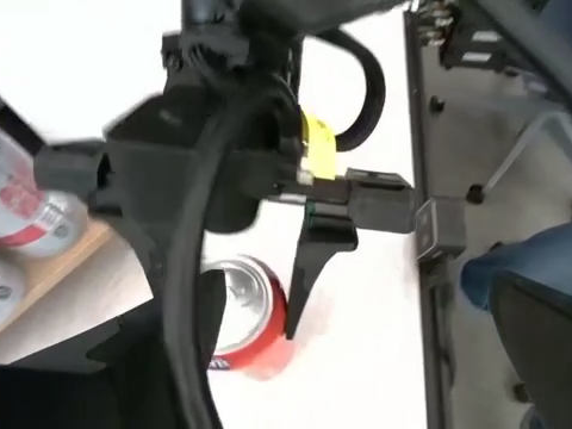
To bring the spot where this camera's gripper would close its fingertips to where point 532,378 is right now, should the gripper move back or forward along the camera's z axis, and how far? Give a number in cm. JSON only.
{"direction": "back", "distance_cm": 2.6}

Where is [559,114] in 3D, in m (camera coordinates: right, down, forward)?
(0.900, -0.328, 1.188)

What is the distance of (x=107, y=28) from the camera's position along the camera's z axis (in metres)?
0.47

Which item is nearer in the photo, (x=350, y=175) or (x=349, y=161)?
(x=350, y=175)

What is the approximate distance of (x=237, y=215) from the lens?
0.14m

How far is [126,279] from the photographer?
1.128 ft

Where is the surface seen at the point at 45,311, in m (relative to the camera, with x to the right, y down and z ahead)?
(-0.198, 0.081, 0.335)

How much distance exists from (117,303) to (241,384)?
0.412 feet

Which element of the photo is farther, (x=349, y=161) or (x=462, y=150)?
(x=462, y=150)

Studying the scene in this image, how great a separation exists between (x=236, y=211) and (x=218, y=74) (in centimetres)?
5.1

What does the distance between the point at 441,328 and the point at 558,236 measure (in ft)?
1.48

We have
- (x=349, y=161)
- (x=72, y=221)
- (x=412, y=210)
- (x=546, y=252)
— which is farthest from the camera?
(x=546, y=252)

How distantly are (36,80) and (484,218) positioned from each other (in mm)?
1249

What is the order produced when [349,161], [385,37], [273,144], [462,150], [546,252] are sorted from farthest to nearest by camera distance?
[462,150]
[546,252]
[385,37]
[349,161]
[273,144]

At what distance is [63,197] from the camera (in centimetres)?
28.9

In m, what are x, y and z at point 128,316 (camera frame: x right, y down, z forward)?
(-0.030, 0.020, 0.077)

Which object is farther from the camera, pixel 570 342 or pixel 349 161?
pixel 349 161

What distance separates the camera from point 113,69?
446 millimetres

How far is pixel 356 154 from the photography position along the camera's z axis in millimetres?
388

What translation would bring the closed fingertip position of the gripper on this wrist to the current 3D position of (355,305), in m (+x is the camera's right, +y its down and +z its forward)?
(0.040, 0.058, 0.218)

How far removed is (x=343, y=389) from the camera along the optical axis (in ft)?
0.98

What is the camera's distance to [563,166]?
1.31 m

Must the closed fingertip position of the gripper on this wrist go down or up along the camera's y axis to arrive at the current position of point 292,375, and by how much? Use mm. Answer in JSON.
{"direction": "down", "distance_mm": 108}

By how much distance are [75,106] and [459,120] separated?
52.91 inches

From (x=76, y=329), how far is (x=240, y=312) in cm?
20.1

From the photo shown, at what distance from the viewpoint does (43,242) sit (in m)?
0.28

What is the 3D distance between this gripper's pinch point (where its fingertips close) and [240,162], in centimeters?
5.2
